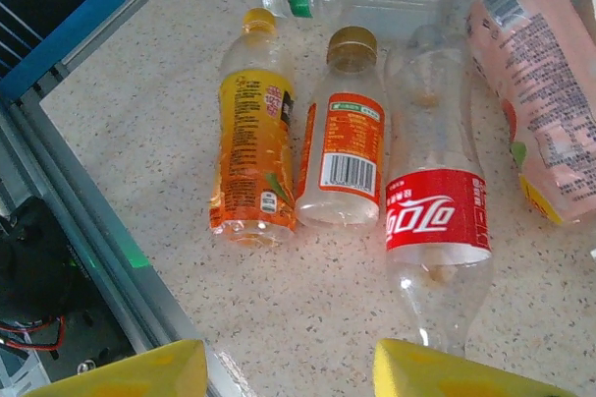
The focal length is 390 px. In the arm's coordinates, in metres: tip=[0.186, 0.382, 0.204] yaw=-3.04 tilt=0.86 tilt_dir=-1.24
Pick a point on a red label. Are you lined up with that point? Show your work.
Red label: pixel (435, 206)
Where the gripper would land if lowered straight down: (359, 362)
Offset right in the picture: about 0.056 m
Offset up in the picture: about 0.084 m
Picture right, in the arm's axes = (cos(yaw), sin(yaw)) = (cos(-3.04), sin(-3.04)) = (-0.995, -0.101)
Picture up, in the arm's axes = (-sin(yaw), cos(yaw)) = (0.101, -0.995)
Move = offset right * picture right + offset up * picture up = 0.056 * (-0.995, -0.101) + 0.084 * (0.101, -0.995) = (-0.047, -0.089) m
New position = tip + move = (0.186, 0.382) + (-0.047, -0.089) = (0.139, 0.293) m
Length of the move = sqrt((-0.047)^2 + (-0.089)^2) = 0.101 m
Lined up (within 0.02 m)? 0.101 >= 0.02, so no
